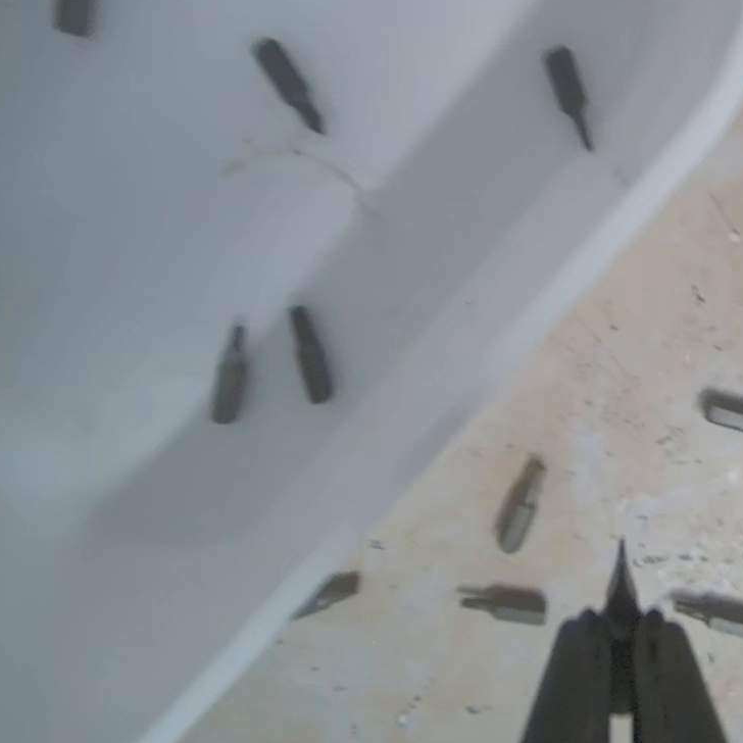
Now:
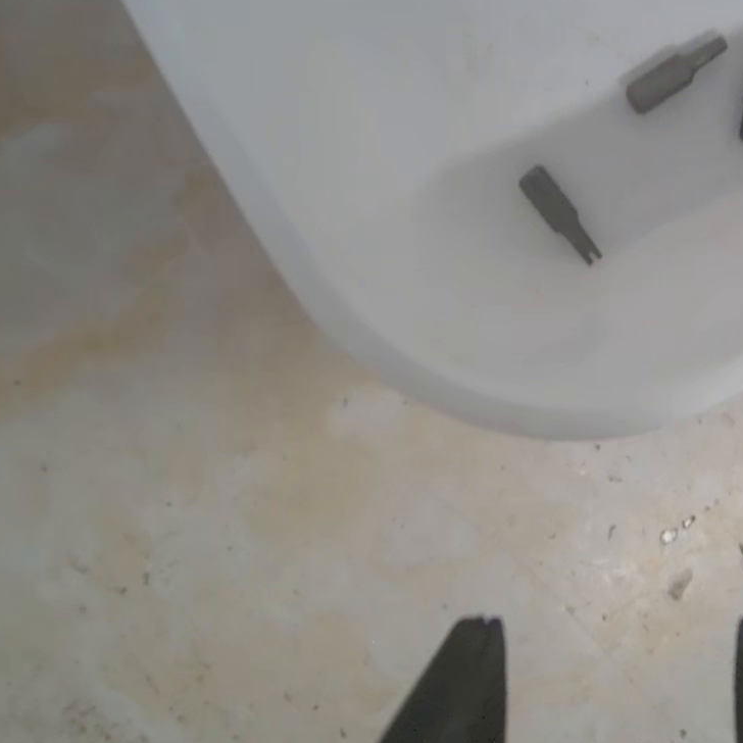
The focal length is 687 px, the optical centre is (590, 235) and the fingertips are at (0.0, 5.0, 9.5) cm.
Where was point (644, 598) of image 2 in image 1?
out of view
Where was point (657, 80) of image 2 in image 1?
[224, 388]
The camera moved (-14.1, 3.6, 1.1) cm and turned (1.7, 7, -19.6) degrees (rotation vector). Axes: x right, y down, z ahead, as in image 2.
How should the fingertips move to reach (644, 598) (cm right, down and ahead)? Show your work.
Same point in image 1: out of view, so can't triangulate
Depth ≈ 17.7 cm
Right of the camera ≈ 1.4 cm
Down from the camera ≈ 8.8 cm
Offset = (right, down, depth) - fingertips = (1.4, 8.8, 17.7) - (0.0, 5.0, 9.5) = (1.4, 3.8, 8.2) cm
Between the fingers? no
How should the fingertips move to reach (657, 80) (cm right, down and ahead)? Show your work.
Same point in image 1: (224, 388)
Lens distortion: small
With the camera's turn undone = (224, 388) rotated by (-1.7, -7, 19.6) degrees = (70, 264)
Parallax in x = 70 - 657 = -587 px
Pixels from centre = 70 - 590 = -520 px
Depth = (focal length × move right - pixels from centre × move ahead) / parallax = (687 × (-14.1) - (-520) × 1.1) / (-587) = (-9686.7 - (-572)) / (-587) = -9114.7 / (-587) = 15.5 cm
Right of the camera ≈ 1.5 cm
Down from the camera ≈ -3.3 cm
Offset = (right, down, depth) - fingertips = (1.5, -3.3, 15.5) - (0.0, 5.0, 9.5) = (1.5, -8.3, 6.0) cm
Between the fingers? no
